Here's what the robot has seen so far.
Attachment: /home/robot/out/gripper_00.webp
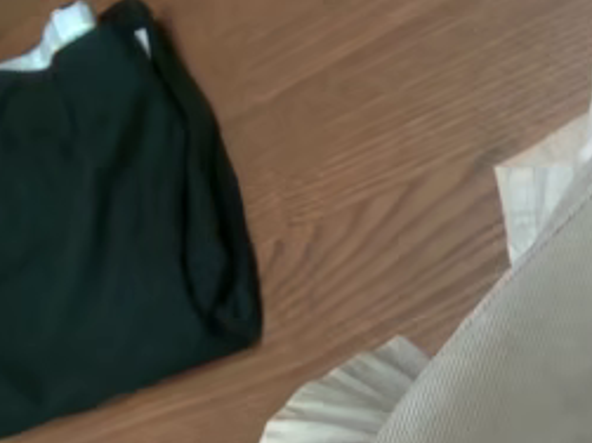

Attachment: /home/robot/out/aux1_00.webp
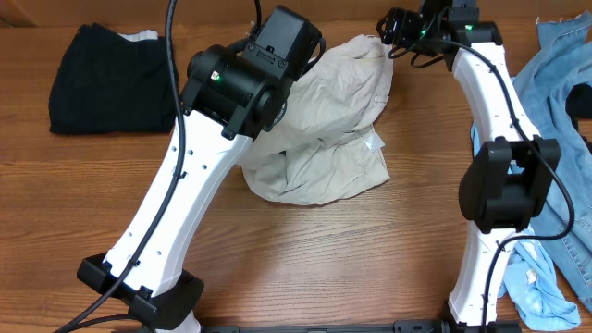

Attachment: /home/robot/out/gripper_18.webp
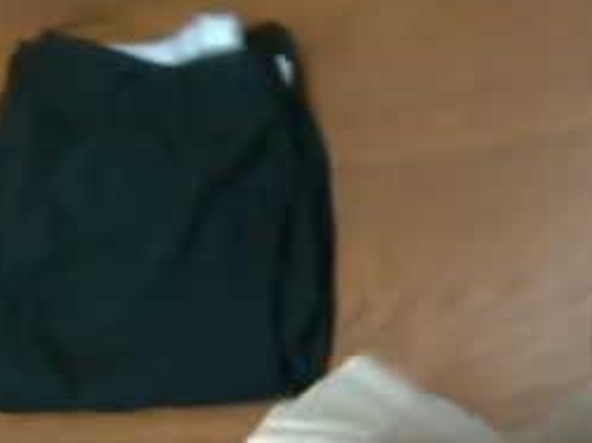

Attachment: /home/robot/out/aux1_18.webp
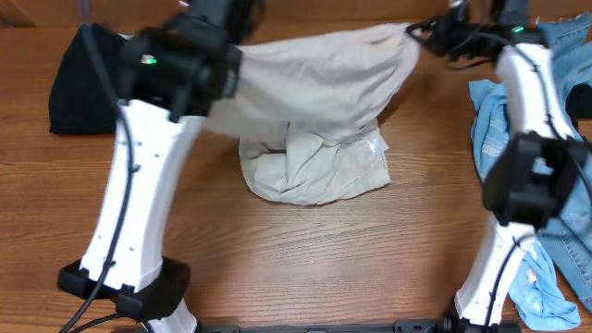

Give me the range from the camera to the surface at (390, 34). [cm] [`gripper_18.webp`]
53.3 centimeters
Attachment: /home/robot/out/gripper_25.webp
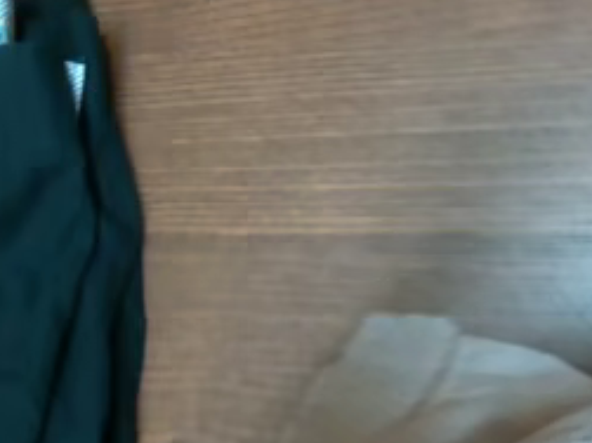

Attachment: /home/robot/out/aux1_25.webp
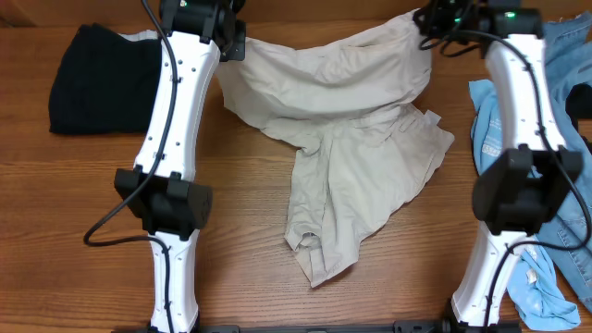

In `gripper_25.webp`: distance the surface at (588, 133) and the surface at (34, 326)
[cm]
23.8 centimeters
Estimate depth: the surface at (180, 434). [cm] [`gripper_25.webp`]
33.1 centimeters
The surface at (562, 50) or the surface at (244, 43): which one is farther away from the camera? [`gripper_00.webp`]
The surface at (244, 43)
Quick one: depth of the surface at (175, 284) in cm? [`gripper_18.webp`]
50.2 centimeters
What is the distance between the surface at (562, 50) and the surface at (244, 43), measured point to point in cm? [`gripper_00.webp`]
20.9 centimeters
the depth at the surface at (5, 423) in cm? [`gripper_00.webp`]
53.4 centimeters
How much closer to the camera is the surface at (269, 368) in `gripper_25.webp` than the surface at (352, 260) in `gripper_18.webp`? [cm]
17.1 centimeters
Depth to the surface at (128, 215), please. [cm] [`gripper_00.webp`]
50.4 centimeters
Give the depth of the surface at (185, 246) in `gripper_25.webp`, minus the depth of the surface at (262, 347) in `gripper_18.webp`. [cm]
-10.6 centimeters
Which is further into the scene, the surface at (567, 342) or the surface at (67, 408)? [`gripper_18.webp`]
The surface at (67, 408)
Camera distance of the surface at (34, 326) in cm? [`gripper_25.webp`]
31.3 centimeters
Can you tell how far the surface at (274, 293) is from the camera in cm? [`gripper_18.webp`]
45.9 centimeters
